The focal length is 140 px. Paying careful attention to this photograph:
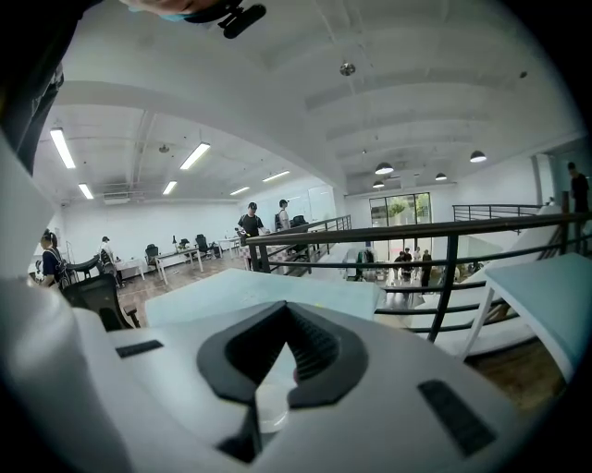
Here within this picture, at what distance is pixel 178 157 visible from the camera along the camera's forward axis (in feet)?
9.735

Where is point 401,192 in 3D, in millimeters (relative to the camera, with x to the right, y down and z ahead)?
(4527, -1740, 4586)

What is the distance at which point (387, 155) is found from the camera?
4102 millimetres

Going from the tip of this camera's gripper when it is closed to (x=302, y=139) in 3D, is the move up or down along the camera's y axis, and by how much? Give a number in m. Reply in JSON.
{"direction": "up", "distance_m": 1.784}

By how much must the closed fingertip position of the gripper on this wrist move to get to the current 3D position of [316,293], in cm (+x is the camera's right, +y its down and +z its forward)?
(14.4, 23.1, 54.7)

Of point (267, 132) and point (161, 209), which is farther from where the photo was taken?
point (161, 209)

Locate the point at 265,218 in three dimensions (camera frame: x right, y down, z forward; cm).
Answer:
(-89.8, -65.6, 517.9)

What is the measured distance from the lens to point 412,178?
4187 millimetres

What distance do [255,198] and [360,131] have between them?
4.200m

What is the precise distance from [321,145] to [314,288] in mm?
3475

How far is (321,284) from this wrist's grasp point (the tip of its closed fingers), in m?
0.696

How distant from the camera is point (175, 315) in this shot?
1.664 feet

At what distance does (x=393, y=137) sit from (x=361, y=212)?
2954mm

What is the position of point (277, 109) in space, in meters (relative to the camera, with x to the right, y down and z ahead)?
(-0.158, -1.837, 1.616)

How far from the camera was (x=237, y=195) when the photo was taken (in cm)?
570.9

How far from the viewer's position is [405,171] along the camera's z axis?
4.234 metres

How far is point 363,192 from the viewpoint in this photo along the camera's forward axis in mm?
5186

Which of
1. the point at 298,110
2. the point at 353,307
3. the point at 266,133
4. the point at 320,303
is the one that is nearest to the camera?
the point at 353,307

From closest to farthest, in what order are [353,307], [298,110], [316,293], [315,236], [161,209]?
[353,307], [316,293], [315,236], [298,110], [161,209]

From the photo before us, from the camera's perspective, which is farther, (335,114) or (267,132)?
(335,114)

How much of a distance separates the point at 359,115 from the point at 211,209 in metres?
6.006

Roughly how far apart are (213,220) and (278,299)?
5.807 metres

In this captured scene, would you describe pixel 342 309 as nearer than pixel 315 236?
Yes

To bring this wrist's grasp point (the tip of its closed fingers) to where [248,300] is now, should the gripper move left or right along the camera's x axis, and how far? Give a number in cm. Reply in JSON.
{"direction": "left", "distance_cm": 19.8}

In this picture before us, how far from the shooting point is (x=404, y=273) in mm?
3758

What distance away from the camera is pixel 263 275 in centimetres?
98.3

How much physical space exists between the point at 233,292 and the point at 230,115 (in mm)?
1501
